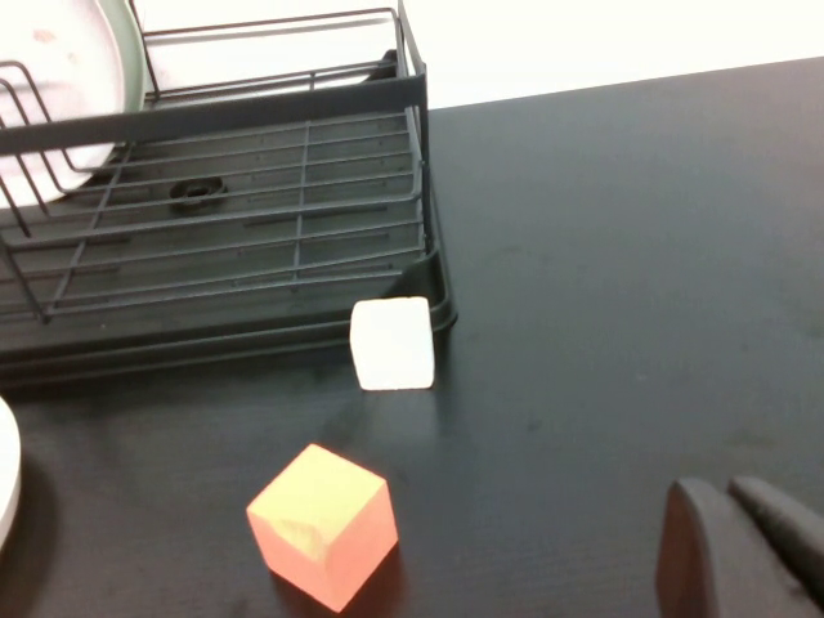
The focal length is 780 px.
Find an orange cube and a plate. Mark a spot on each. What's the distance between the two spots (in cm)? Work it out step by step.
Orange cube: pixel (322, 520), depth: about 27.0 cm
Plate: pixel (79, 48), depth: about 47.7 cm
Difference across the image: about 29.0 cm
Depth difference = 47.7 - 27.0 = 20.7 cm
Straight-line distance = sqrt(difference across the image^2 + depth difference^2) = sqrt(29.0^2 + 20.7^2) = 35.6 cm
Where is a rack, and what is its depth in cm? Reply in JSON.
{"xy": [201, 276], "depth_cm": 43.6}
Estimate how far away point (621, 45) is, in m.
0.634
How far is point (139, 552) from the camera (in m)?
0.314
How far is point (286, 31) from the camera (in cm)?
61.3
